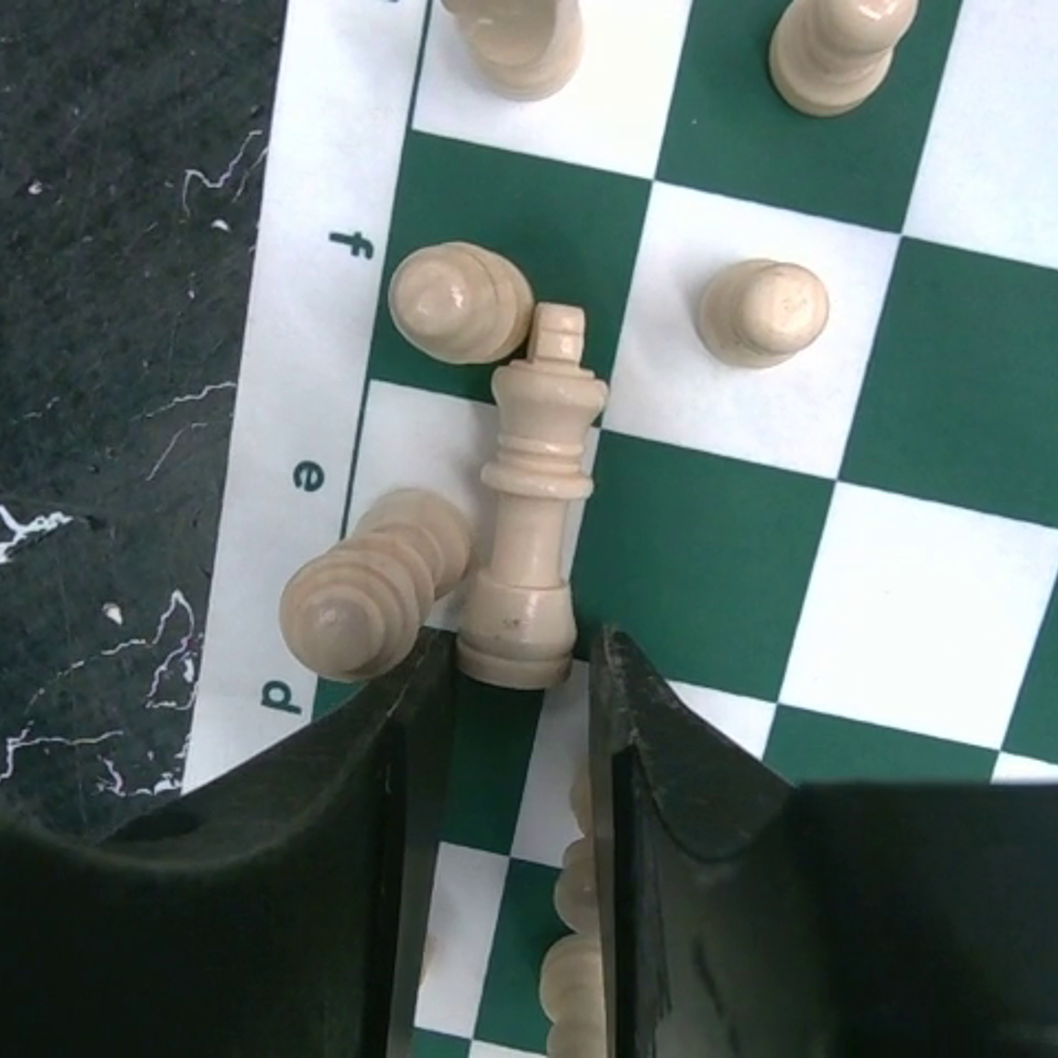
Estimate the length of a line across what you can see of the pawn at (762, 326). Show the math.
Physical size ≈ 1.3 cm
Edge pixels: (762, 258), (762, 366)
Size in the image = 366 - 258 = 108 px
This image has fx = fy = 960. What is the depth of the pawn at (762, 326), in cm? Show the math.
Depth = focal length × physical size / size in the image = 960 × 1.3 / 108 = 11.6 cm
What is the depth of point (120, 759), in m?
0.164
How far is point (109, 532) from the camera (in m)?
0.156
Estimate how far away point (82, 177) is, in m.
0.145
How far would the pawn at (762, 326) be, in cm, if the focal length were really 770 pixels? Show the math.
Depth = focal length × physical size / size in the image = 770 × 1.3 / 108 = 9.3 cm
